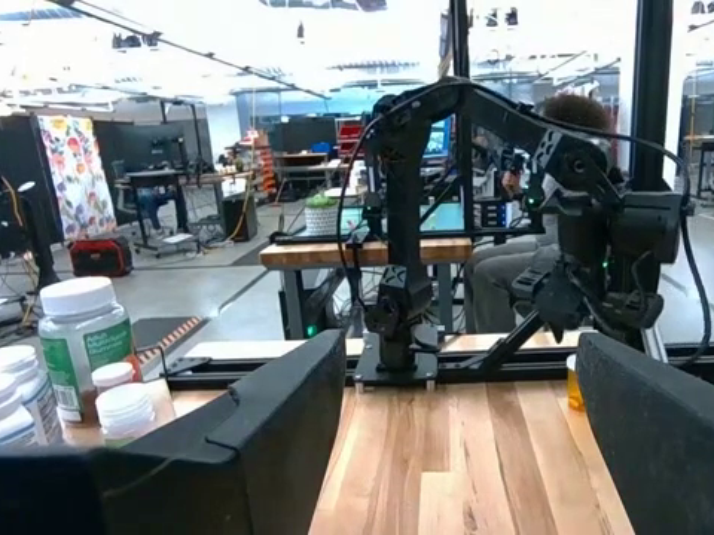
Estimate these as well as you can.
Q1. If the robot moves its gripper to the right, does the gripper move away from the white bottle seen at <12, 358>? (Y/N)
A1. Y

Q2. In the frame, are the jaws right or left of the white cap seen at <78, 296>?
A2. right

